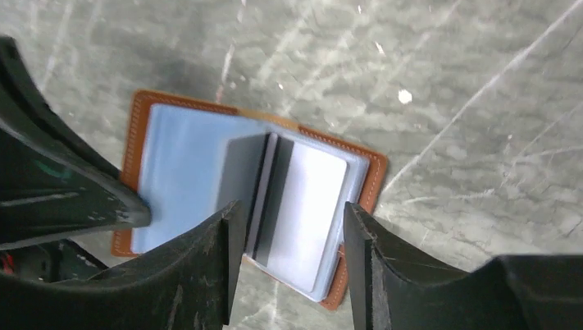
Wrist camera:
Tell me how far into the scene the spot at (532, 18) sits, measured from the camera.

Depth: 16.0 cm.

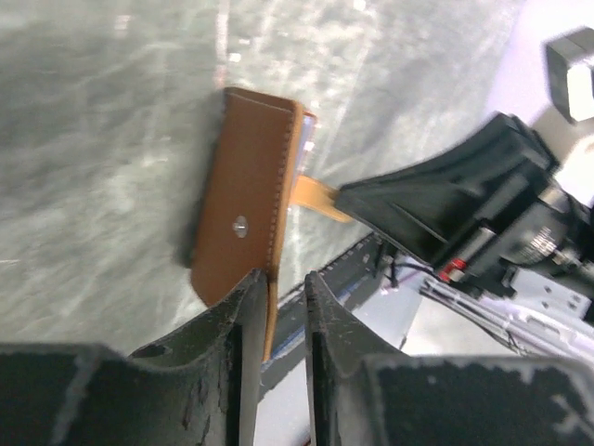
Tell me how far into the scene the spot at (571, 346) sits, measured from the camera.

Depth: 77.7 cm.

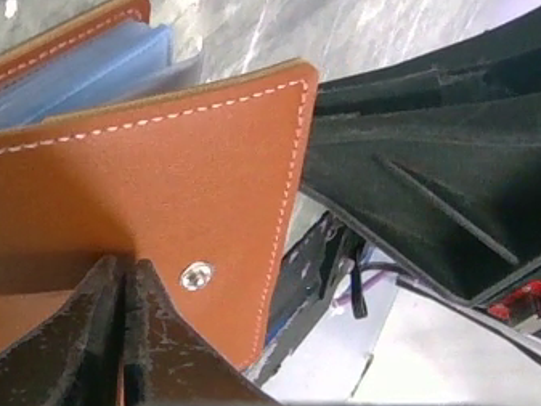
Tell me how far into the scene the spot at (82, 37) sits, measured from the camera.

Depth: 15.0 cm.

